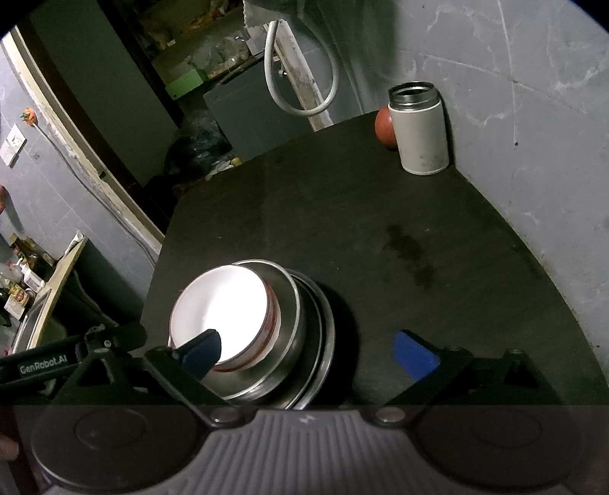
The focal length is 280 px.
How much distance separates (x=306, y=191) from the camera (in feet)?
1.316

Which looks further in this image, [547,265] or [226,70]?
[226,70]

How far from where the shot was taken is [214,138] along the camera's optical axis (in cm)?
157.9

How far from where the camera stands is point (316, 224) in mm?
346

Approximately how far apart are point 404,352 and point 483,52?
241 mm

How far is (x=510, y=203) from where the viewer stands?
9.04 inches

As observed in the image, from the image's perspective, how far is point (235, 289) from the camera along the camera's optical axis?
0.712 feet

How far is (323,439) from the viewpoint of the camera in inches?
1.84

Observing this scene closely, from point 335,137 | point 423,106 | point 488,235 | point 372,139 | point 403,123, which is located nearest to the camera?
point 488,235

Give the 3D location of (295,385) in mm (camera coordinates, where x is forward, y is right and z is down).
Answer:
(192, -11, 90)

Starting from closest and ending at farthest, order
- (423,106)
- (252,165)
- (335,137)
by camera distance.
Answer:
1. (423,106)
2. (335,137)
3. (252,165)

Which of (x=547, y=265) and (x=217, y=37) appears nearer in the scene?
(x=547, y=265)

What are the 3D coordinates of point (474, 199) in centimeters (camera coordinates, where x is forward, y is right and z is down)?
(27.6, 18.5, -7.0)

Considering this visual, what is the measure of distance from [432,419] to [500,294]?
20.3 centimetres

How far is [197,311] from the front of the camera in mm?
214

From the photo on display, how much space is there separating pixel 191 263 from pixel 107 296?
101.1cm

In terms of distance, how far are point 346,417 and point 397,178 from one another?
0.342m

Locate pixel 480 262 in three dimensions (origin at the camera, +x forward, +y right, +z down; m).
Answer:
(0.227, 0.157, 0.001)

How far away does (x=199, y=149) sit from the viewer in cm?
156.9

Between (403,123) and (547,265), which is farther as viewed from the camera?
(403,123)

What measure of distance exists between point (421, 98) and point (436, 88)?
0.040m

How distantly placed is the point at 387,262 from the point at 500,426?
232mm

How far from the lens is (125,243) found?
0.924 metres
